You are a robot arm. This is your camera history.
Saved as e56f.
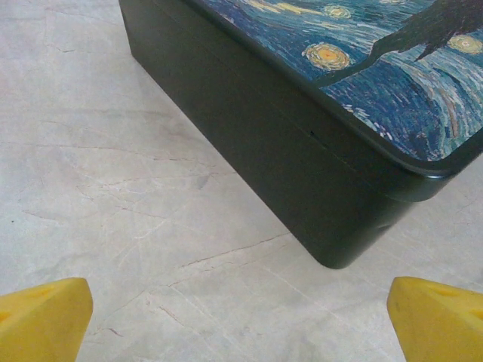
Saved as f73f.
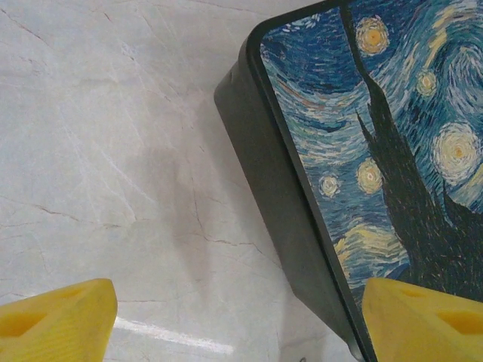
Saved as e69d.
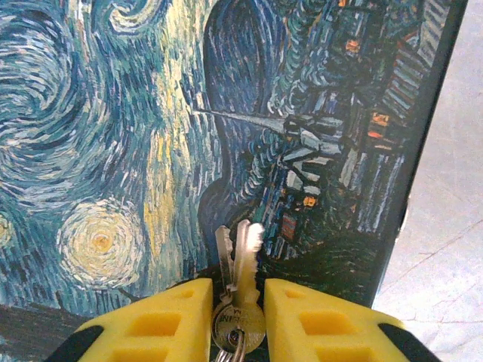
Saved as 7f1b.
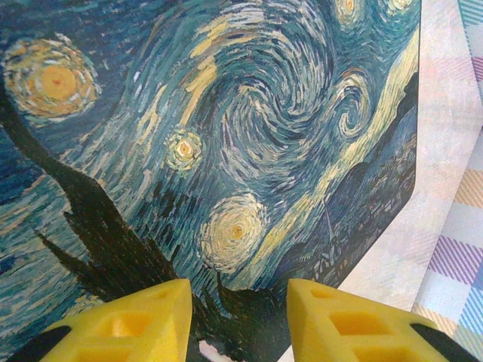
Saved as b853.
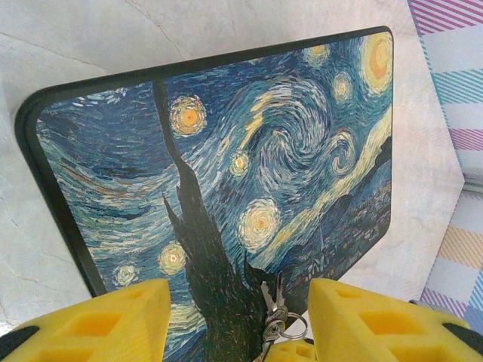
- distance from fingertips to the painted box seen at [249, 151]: 7.9 centimetres
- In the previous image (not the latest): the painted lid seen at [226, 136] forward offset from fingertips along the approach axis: 2.7 centimetres
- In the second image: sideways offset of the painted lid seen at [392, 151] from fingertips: 7.3 centimetres to the right
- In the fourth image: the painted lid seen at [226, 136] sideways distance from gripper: 0.4 centimetres to the left
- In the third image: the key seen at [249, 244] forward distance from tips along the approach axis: 0.7 centimetres
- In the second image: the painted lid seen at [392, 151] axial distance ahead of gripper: 6.4 centimetres
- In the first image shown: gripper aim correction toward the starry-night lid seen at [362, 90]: 4.2 centimetres to the right / 5.6 centimetres up
